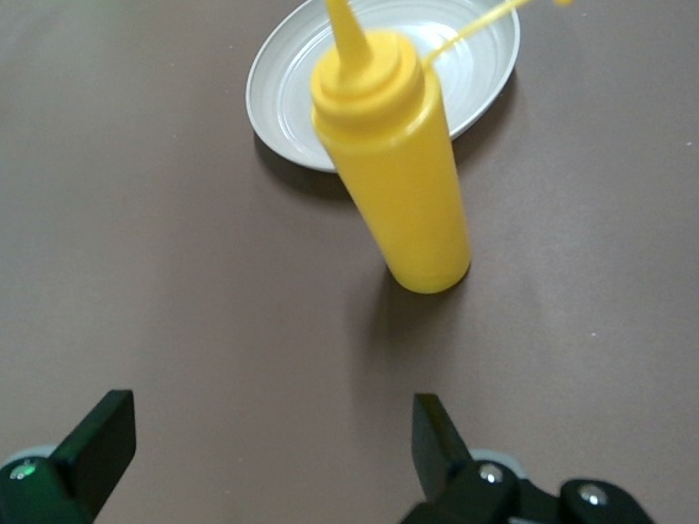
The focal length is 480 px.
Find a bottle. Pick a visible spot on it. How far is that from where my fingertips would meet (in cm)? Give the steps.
Where the fingertips would meet: at (278, 404), depth ≈ 16.4 cm
Bottle: at (399, 168), depth ≈ 17.0 cm
Ahead = object depth - fingertip depth = 17.0 - 16.4 = 0.6 cm
Right of the fingertips ≈ 4.3 cm
Down from the fingertips ≈ -8.2 cm
Straight-line distance = sqrt(ahead^2 + right^2 + down^2) = sqrt(0.6^2 + 4.3^2 + (-8.2)^2) = 9.3 cm
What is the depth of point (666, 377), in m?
0.215
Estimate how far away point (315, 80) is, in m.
0.164
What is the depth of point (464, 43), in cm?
34.1
